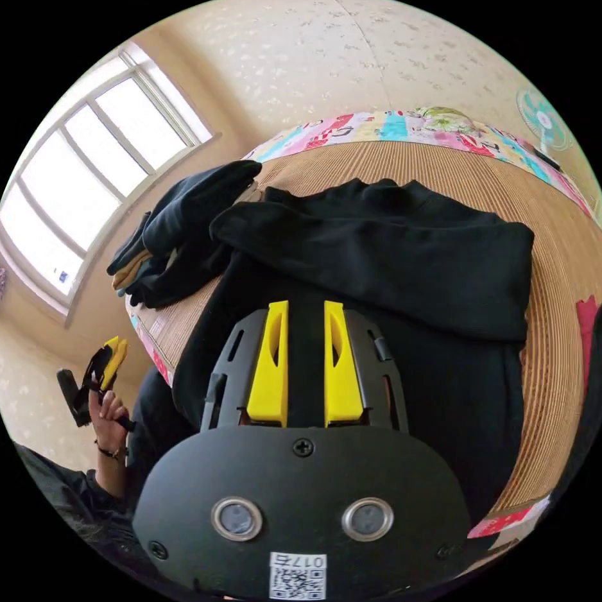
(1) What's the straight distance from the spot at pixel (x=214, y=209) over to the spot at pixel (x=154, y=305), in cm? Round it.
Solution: 30cm.
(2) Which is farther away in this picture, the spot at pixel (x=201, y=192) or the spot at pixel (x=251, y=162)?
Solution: The spot at pixel (x=251, y=162).
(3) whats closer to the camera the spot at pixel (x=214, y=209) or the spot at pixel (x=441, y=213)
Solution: The spot at pixel (x=441, y=213).
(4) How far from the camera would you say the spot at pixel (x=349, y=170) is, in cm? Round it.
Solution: 38cm.
